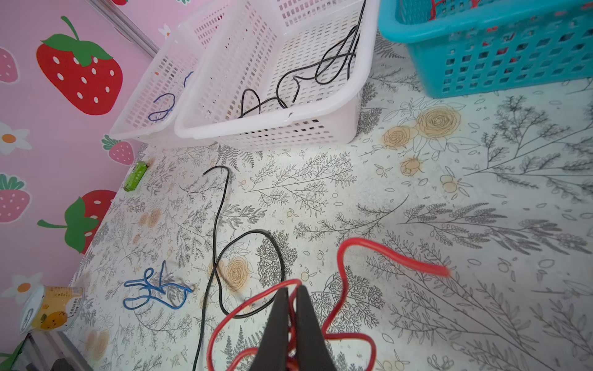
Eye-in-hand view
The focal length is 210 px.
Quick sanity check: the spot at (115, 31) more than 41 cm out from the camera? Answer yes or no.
Yes
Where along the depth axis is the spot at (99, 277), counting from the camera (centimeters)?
43.1 cm
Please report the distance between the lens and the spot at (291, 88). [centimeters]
36.5 cm
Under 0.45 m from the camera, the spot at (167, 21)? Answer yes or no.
No
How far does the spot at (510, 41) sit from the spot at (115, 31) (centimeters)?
89.9 cm
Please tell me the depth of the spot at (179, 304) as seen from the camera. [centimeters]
29.5 cm
